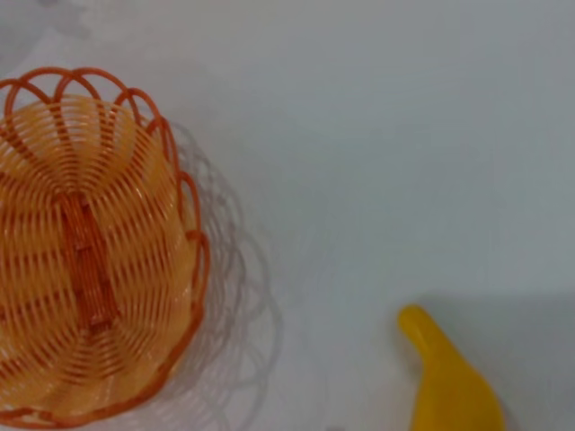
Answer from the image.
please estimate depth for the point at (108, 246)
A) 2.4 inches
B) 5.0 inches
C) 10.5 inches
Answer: C
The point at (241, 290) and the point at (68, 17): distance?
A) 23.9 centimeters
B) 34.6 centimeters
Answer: A
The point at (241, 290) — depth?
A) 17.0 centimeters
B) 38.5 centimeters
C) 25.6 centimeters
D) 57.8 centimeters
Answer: C
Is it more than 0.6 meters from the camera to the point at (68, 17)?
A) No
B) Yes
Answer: A
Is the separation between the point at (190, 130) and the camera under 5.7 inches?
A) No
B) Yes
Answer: A
